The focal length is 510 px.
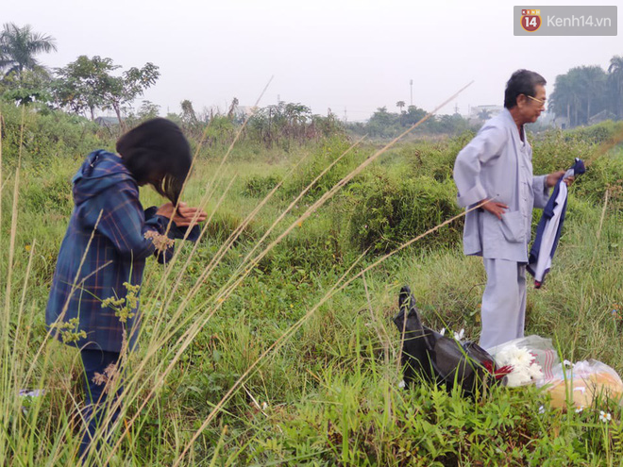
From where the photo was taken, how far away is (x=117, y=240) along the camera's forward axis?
6.36 feet

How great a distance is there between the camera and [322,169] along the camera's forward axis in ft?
25.7

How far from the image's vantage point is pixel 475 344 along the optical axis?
2309mm

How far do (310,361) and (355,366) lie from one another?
1.07 ft

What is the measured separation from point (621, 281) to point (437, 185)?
2.40m

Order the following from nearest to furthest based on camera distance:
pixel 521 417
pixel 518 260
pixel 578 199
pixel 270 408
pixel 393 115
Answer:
pixel 521 417
pixel 270 408
pixel 518 260
pixel 578 199
pixel 393 115

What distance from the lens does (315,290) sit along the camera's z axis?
4430 mm

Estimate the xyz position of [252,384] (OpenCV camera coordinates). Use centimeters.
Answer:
(-32, 83, 279)

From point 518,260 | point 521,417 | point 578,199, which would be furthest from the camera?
point 578,199

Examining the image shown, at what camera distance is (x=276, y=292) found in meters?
4.33

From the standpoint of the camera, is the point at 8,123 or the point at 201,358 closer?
the point at 201,358

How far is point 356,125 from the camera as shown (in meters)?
14.4

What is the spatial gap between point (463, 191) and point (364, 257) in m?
2.35

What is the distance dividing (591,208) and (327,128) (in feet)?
27.7

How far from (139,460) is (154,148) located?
1241 mm

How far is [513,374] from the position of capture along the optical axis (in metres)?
2.07

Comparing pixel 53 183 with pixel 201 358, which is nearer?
pixel 201 358

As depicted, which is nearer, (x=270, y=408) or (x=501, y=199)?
(x=270, y=408)

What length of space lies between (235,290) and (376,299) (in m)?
1.32

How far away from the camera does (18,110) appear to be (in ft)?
33.6

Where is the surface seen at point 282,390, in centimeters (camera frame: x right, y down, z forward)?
(-15, 84, 273)

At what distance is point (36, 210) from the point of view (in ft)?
20.2

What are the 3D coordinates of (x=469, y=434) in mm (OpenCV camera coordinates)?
(561, 713, 1808)
